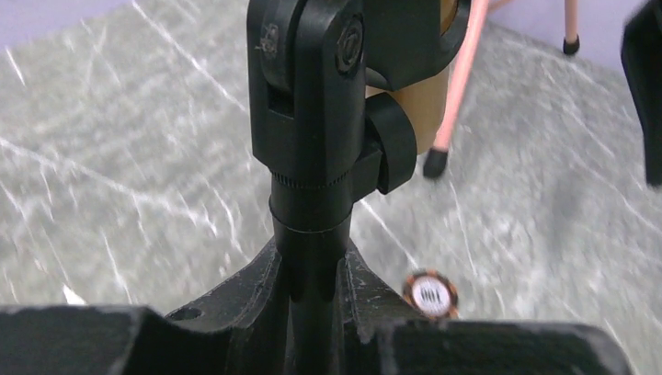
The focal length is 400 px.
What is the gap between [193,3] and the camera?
0.507m

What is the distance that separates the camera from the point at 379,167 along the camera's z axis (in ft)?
0.366

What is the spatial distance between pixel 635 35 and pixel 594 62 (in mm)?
421

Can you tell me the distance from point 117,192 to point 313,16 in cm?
28.6

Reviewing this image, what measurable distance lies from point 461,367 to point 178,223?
29.0 cm

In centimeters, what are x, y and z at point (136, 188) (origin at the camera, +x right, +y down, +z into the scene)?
(-15.2, 0.1, 30.9)

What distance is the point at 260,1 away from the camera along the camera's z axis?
0.241 feet

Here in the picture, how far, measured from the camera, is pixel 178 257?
0.276 meters

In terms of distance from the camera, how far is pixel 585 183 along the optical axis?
377 mm

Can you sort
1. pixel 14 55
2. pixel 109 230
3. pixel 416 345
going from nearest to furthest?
pixel 416 345
pixel 109 230
pixel 14 55

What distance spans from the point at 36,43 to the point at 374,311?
49.1 cm

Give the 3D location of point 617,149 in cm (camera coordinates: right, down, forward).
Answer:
(30.5, -4.1, 41.8)

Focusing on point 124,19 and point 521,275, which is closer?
point 521,275

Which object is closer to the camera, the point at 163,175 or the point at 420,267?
the point at 420,267

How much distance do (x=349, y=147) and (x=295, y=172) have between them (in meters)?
0.014

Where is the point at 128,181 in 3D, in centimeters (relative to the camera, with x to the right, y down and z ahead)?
(-16.0, -0.5, 31.3)

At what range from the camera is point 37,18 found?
16.34 inches

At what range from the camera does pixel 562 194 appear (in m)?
0.363

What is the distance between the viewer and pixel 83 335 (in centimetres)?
3.3

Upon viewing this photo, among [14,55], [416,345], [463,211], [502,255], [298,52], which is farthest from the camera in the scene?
[14,55]

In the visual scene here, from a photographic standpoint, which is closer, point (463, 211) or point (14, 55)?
point (463, 211)

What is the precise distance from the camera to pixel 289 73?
0.076m
